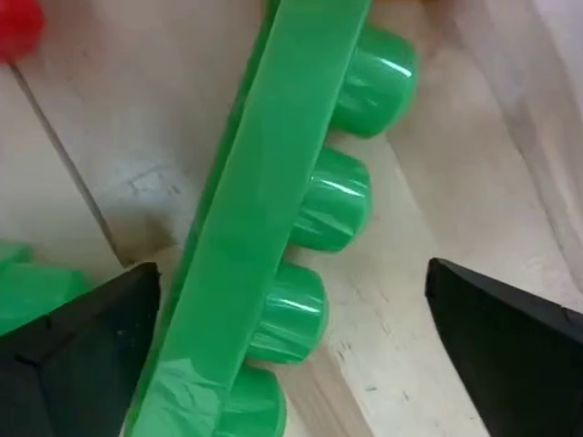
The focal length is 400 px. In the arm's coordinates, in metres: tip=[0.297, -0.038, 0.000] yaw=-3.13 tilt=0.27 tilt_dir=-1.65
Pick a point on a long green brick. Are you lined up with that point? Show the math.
Long green brick: at (266, 231)
Where the gripper would land: (301, 284)
Gap right in the picture: about -0.010 m
Gap up in the picture: about 0.017 m
Picture right, in the arm's axes = (cos(yaw), sin(yaw)) = (cos(-3.13), sin(-3.13)) = (-1.000, -0.012)
Picture up, in the arm's axes = (-sin(yaw), cos(yaw)) = (0.012, -1.000)
Move = gap right * picture right + gap up * picture up = -0.010 * (-1.000, -0.012) + 0.017 * (0.012, -1.000) = (0.010, -0.017) m
Goal = tip + move = (0.297, -0.038) + (0.010, -0.017) = (0.307, -0.055) m
Length of the move = sqrt(0.010^2 + (-0.017)^2) = 0.01972 m
Lined up (within 0.02 m)? 0.01972 < 0.02, so yes
